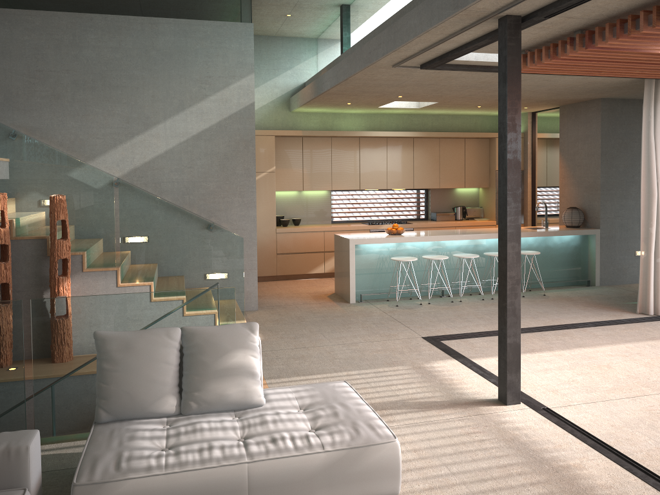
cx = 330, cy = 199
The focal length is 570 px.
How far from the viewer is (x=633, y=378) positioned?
16.2 ft

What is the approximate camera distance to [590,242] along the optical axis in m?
9.07

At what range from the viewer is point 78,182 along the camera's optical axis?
5.75 metres

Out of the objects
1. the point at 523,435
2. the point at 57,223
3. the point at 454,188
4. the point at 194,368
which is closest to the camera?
the point at 194,368

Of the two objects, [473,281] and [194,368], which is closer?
[194,368]

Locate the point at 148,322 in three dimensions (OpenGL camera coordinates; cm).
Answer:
(-125, -85, -393)

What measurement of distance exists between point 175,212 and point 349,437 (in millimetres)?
3668

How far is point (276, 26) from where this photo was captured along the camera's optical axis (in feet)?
31.4

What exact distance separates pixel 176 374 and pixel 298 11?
21.8 ft

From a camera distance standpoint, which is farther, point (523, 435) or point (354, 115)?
point (354, 115)

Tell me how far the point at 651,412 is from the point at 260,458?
312 centimetres

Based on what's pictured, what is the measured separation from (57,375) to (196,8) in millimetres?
5025

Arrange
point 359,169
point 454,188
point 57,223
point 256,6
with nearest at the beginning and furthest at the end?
point 57,223
point 256,6
point 359,169
point 454,188

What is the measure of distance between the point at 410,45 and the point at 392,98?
11.6 ft

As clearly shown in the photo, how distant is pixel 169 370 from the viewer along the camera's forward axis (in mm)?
3293

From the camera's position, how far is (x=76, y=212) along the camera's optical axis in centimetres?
575

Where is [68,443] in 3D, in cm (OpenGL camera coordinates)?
(-175, -163, -381)

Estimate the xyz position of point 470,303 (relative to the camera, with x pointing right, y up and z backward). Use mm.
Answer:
(1938, -1432, -7874)

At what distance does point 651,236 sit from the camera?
7045 mm

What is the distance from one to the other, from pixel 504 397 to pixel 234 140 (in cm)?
463

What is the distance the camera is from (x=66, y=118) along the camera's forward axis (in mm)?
6914

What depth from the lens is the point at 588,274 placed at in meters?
9.13

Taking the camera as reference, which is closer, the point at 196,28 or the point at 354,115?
the point at 196,28
